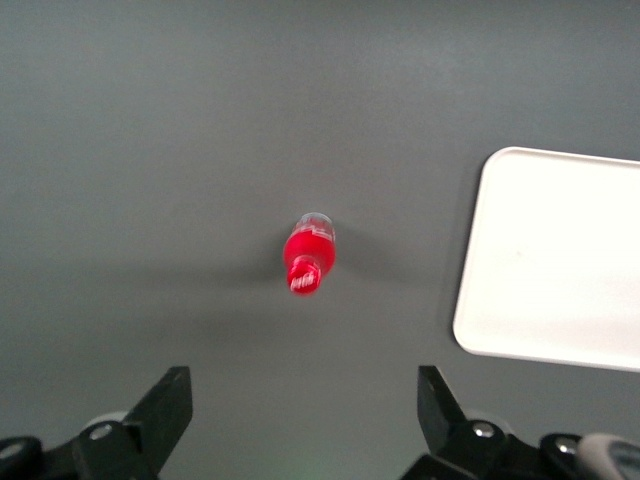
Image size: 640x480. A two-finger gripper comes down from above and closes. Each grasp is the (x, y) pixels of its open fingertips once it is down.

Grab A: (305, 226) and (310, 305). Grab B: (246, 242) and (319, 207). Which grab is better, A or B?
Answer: A

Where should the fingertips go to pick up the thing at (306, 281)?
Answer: [[275, 254], [335, 266]]

